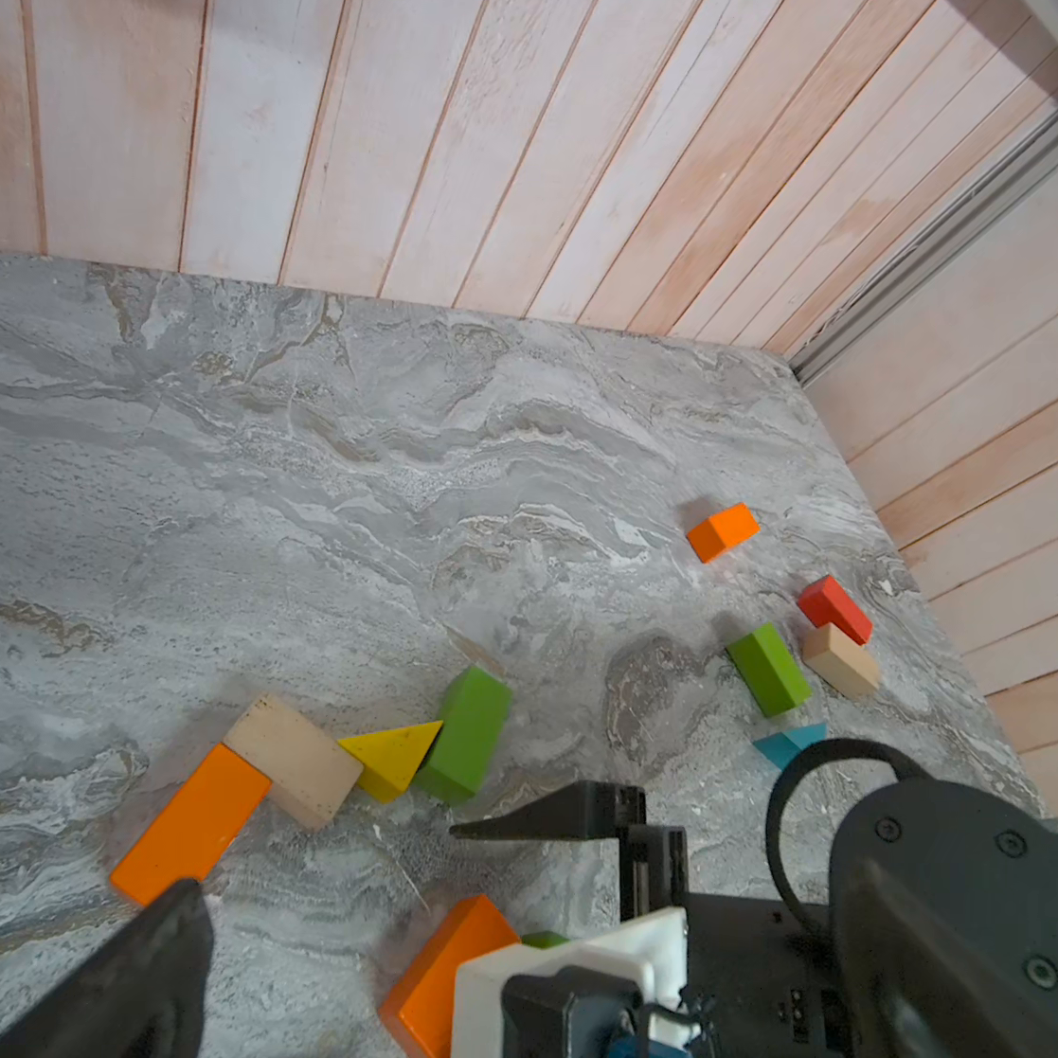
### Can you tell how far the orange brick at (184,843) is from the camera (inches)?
From where the picture was taken, the orange brick at (184,843) is about 9.9 in away.

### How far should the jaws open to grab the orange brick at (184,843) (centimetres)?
The physical width of the orange brick at (184,843) comes out to 2.9 cm.

